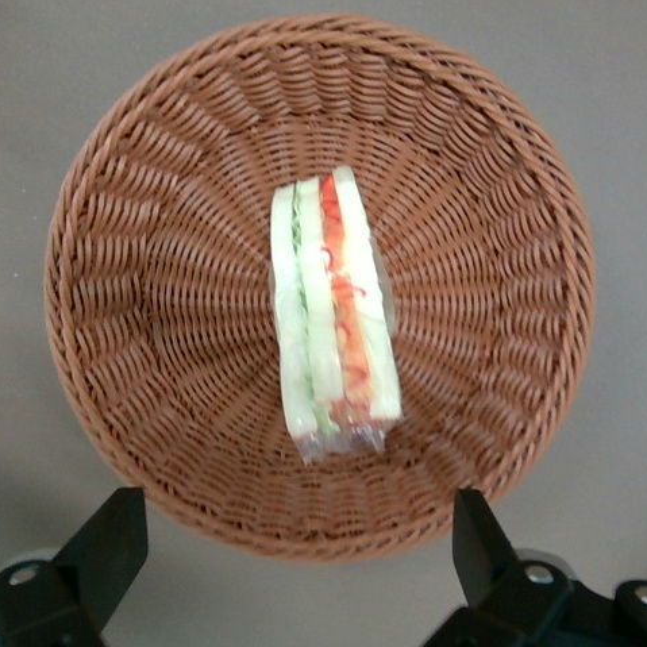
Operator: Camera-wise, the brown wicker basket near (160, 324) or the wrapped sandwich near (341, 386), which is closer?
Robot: wrapped sandwich
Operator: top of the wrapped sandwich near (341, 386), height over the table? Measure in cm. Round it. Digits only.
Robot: 13
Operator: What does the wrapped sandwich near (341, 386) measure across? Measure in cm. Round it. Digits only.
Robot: 5
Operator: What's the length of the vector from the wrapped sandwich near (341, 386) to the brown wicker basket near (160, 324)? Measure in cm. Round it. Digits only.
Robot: 16
